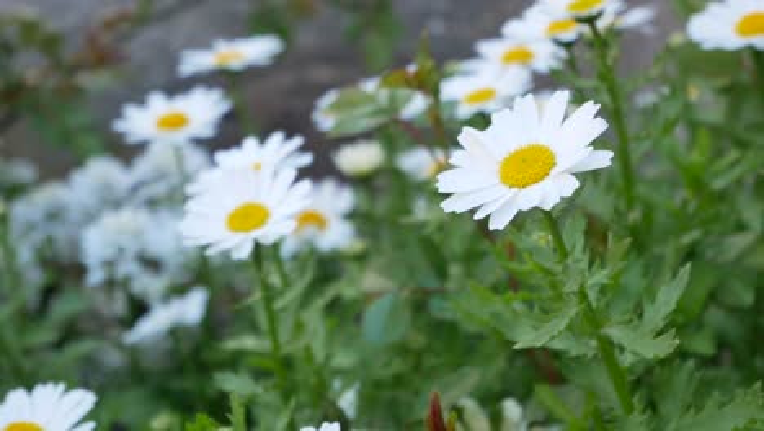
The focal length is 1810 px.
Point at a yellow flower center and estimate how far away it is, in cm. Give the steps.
Pixel: (526, 165)
Edge pixels: (500, 178), (554, 154)
Size in pixels = sqrt((554 - 500)^2 + (178 - 154)^2) = 59 px
Real size ≈ 1.5 cm
Distance = focal length * real size / size in pixels = 1810 * 1.5 / 59 = 46.0 cm
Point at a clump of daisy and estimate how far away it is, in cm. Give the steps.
Pixel: (523, 159)
Edge pixels: (441, 204), (603, 119)
Size in pixels = sqrt((603 - 441)^2 + (204 - 119)^2) = 183 px
Real size ≈ 4.6 cm
Distance = focal length * real size / size in pixels = 1810 * 4.6 / 183 = 45.5 cm
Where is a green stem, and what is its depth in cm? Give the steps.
Pixel: (616, 111)
Edge pixels: (593, 20), (632, 206)
Size in pixels = sqrt((632 - 593)^2 + (206 - 20)^2) = 190 px
Real size ≈ 5.8 cm
Distance = focal length * real size / size in pixels = 1810 * 5.8 / 190 = 55.3 cm
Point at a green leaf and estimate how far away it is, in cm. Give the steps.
Pixel: (386, 320)
Edge pixels: (371, 345), (399, 294)
Size in pixels = sqrt((399 - 371)^2 + (345 - 294)^2) = 58 px
Real size ≈ 1.9 cm
Distance = focal length * real size / size in pixels = 1810 * 1.9 / 58 = 59.3 cm
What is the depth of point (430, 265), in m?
0.621
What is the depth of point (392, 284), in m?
0.624
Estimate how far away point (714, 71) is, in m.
0.685
